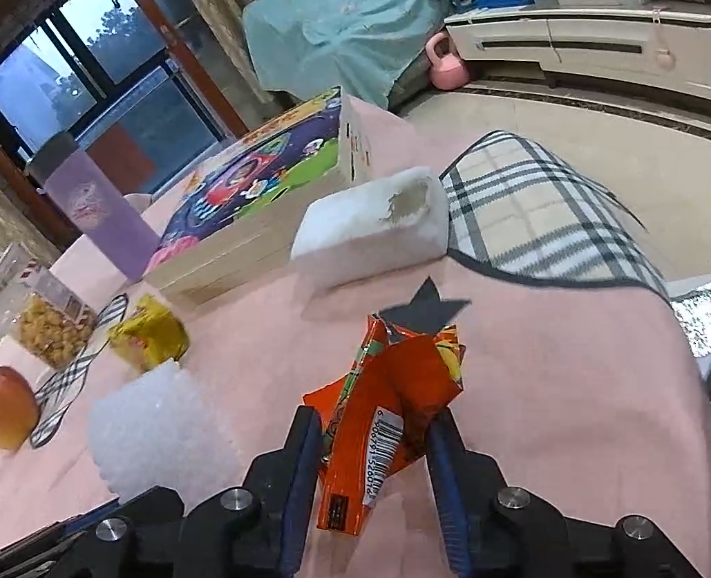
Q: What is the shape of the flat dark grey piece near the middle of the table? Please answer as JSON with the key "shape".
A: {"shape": "star"}
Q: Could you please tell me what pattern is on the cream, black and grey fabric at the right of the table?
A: Plaid (checked)
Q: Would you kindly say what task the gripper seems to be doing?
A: Picking up an orange wrapper
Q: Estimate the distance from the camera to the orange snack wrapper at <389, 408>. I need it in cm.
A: Measured from the camera, the orange snack wrapper at <389, 408> is 10.7 centimetres away.
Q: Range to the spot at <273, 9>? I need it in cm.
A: The distance between the lens and the spot at <273, 9> is 186.3 centimetres.
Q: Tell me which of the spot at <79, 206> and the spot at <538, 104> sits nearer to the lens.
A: When the spot at <79, 206> and the spot at <538, 104> are compared by distance to the camera, the closer is the spot at <79, 206>.
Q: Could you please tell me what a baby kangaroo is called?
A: A joey
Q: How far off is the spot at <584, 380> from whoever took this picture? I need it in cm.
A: The photo places the spot at <584, 380> at a depth of 12.8 centimetres.
